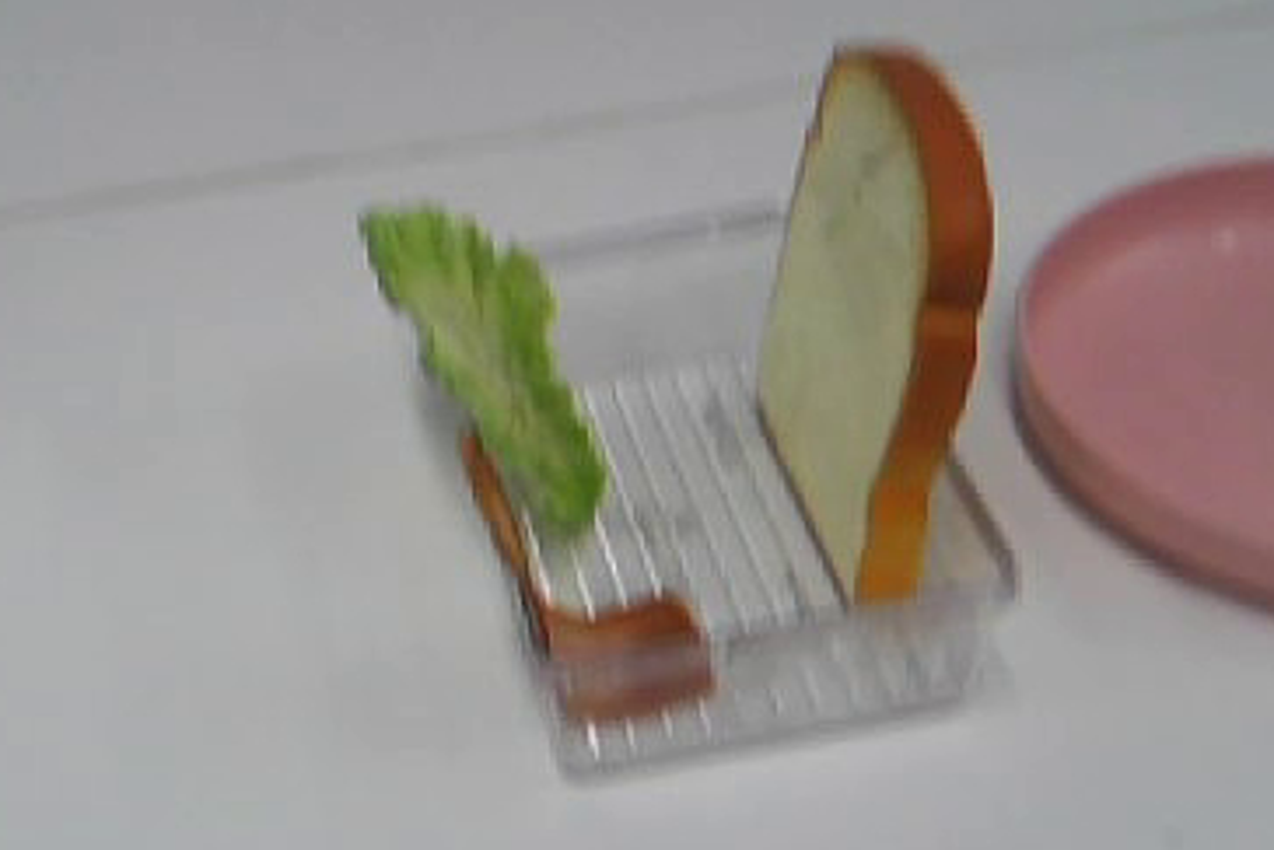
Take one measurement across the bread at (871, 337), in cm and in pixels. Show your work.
True size ≈ 14.3 cm
Edges: (828, 555), (926, 64)
Apparent size = sqrt((926 - 828)^2 + (555 - 64)^2) = 501 px
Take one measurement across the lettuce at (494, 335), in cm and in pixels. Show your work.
True size ≈ 11.1 cm
Edges: (416, 207), (597, 502)
Apparent size = sqrt((597 - 416)^2 + (502 - 207)^2) = 346 px
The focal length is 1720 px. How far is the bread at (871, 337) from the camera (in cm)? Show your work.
Distance = focal length * true size / apparent size = 1720 * 14.3 / 501 = 49.1 cm
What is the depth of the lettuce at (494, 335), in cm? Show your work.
Distance = focal length * true size / apparent size = 1720 * 11.1 / 346 = 55.2 cm
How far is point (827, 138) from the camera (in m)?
0.50
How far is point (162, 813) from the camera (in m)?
0.49
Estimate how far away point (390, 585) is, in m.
0.55
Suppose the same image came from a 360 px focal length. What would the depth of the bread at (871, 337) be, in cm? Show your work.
Distance = focal length * true size / apparent size = 360 * 14.3 / 501 = 10.3 cm
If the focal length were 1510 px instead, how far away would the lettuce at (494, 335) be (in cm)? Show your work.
Distance = focal length * true size / apparent size = 1510 * 11.1 / 346 = 48.4 cm
